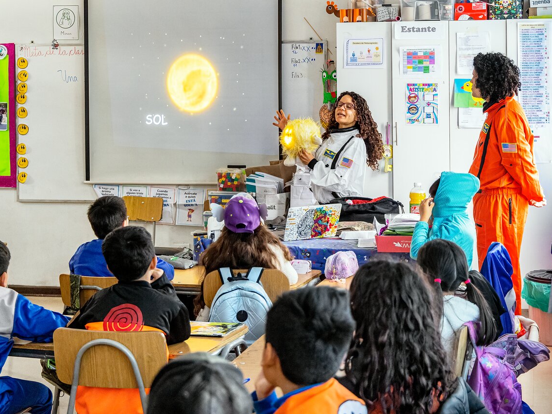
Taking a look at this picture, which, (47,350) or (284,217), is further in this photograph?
(284,217)

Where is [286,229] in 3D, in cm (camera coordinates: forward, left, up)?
(342, -6, -13)

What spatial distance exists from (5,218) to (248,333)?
4.10m

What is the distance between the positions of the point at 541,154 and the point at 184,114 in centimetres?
290

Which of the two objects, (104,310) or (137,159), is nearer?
(104,310)

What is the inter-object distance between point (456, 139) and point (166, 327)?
325 cm

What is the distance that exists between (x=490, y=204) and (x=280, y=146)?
2.04 metres

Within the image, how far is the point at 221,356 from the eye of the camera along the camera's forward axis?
2.06 m

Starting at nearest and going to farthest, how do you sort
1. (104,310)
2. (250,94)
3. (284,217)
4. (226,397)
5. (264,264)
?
(226,397) → (104,310) → (264,264) → (284,217) → (250,94)

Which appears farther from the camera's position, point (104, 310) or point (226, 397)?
point (104, 310)

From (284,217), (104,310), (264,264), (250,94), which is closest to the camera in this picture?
(104,310)

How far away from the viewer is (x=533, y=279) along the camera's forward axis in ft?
13.5

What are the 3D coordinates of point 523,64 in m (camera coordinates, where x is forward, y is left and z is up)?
(4.46, -1.80, 1.04)

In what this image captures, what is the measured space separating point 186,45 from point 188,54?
0.08m

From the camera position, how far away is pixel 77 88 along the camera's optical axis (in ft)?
17.9

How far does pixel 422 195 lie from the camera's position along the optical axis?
373cm

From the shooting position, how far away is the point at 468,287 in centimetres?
197

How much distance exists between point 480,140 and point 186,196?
2634 millimetres

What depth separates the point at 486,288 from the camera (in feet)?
7.24

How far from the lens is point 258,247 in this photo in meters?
2.55

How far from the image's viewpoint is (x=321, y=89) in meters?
5.14

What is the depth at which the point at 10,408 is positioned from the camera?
2.14 metres

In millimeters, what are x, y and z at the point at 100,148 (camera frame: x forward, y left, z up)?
(5418, 1553, 521)
